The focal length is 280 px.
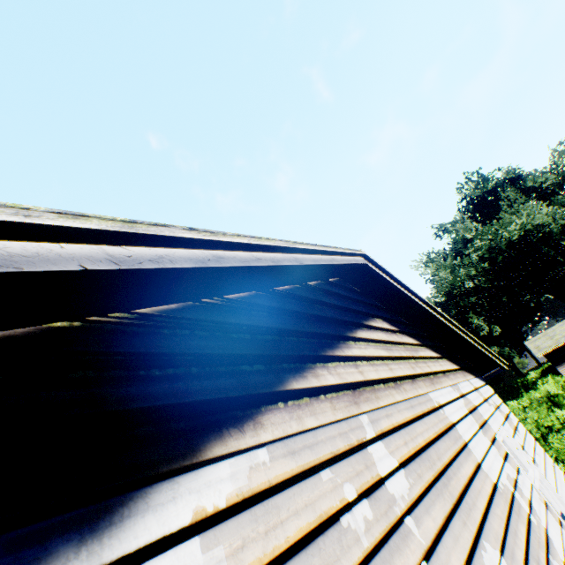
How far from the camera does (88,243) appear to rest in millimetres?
1094

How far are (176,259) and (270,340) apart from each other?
4.01ft

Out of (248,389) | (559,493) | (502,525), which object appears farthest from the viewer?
(559,493)

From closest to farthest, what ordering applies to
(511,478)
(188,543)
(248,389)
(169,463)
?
(188,543)
(169,463)
(248,389)
(511,478)

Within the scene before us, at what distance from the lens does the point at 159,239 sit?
4.35 feet

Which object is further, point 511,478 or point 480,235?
point 480,235

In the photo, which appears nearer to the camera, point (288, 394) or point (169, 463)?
point (169, 463)

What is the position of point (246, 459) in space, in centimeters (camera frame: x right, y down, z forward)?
(-19, 95, 151)

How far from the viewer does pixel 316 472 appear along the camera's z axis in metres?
1.76

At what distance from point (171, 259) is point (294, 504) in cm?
144

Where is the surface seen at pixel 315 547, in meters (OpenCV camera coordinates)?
(0.17, 1.35, 1.43)

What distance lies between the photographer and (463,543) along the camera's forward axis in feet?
7.38

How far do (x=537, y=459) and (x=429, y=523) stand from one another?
5383mm

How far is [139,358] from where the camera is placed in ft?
4.90

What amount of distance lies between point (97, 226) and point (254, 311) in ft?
5.19

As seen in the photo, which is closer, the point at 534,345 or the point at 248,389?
the point at 248,389

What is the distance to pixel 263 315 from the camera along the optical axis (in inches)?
101

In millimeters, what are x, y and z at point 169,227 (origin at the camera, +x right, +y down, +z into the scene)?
(-559, -272, 1392)

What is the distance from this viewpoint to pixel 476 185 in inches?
2437

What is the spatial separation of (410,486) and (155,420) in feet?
7.04

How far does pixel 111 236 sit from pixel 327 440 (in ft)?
6.13

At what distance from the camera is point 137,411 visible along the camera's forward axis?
131 cm

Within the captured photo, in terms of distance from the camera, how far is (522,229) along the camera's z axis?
153ft
